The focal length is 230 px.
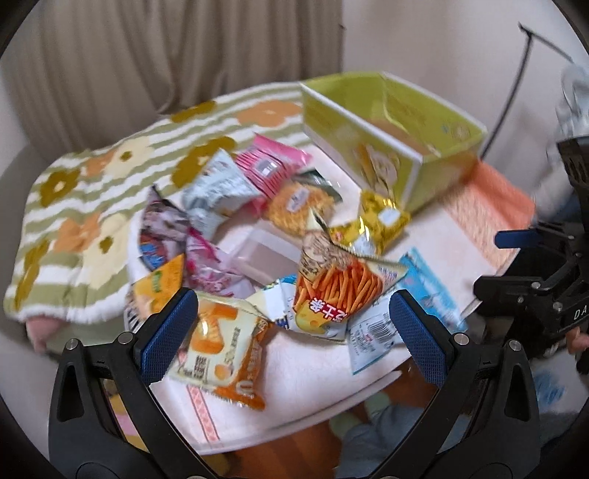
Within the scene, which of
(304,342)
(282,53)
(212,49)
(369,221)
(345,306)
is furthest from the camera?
(282,53)

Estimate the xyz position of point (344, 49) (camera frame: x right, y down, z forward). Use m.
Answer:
(0.318, -1.125, 1.078)

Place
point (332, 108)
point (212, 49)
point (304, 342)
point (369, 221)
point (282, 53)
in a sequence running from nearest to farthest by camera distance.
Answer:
point (304, 342)
point (369, 221)
point (332, 108)
point (212, 49)
point (282, 53)

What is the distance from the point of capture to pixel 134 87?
79.9 cm

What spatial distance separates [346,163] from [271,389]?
0.350m

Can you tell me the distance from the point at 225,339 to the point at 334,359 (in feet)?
0.382

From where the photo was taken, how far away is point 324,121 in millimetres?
362

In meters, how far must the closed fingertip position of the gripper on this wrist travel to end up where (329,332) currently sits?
0.081

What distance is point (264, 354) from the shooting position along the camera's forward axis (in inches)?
8.52

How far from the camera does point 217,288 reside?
0.228 meters

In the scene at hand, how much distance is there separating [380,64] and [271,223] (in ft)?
3.865

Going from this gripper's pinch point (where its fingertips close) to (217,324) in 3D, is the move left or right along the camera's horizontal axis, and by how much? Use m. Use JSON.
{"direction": "left", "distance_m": 0.071}

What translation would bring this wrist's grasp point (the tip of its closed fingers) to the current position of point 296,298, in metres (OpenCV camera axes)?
(0.002, 0.021, 0.040)

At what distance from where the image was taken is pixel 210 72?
99.9cm

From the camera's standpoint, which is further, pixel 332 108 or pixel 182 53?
pixel 182 53

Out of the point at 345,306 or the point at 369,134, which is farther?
the point at 369,134

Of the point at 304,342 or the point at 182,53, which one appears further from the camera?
the point at 182,53

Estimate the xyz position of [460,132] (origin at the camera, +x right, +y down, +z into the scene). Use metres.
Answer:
(0.326, -0.186, 0.324)

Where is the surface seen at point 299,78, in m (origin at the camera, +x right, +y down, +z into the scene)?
(0.036, -0.980, 1.259)

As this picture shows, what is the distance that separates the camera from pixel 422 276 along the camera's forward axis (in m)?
0.208

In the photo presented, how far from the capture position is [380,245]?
259 mm

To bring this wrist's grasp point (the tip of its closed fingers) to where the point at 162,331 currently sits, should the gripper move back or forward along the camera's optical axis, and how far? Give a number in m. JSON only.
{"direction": "back", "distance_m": 0.059}

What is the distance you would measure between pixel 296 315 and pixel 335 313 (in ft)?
0.103

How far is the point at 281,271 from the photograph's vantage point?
24.3 centimetres

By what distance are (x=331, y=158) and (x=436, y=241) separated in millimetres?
241

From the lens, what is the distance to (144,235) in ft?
0.792

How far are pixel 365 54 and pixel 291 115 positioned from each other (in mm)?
657
